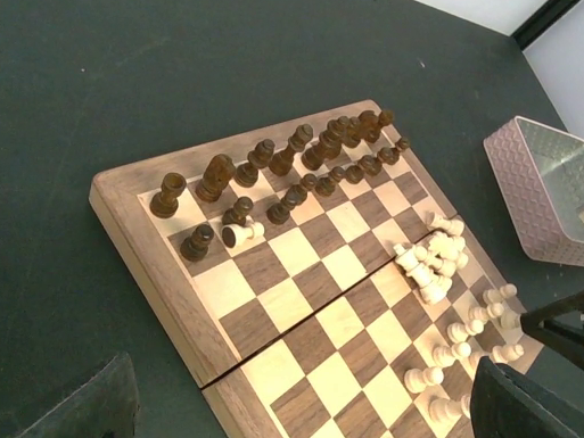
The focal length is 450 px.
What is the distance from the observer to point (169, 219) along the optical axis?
0.283 meters

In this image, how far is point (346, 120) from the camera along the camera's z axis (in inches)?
13.02

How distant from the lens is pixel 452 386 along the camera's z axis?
0.325 meters

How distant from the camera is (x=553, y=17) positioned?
2.602ft

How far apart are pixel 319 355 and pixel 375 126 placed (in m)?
0.201

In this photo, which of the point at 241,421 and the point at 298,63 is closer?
the point at 241,421

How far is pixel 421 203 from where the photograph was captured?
1.338 ft

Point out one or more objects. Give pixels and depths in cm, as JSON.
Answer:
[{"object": "board", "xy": [223, 298], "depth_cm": 27.4}]

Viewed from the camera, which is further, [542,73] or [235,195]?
[542,73]

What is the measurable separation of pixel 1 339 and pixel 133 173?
11.8cm

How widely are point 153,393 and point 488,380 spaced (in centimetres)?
21.6

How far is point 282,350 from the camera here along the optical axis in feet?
0.901

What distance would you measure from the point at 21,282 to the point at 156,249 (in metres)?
0.074

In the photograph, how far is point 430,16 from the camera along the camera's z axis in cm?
68.0

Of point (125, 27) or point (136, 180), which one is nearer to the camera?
point (136, 180)

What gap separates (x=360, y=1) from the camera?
593 millimetres

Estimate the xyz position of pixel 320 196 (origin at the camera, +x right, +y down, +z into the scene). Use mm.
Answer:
(23, -18, 353)

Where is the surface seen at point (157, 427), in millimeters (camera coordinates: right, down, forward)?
(-75, 116, 246)
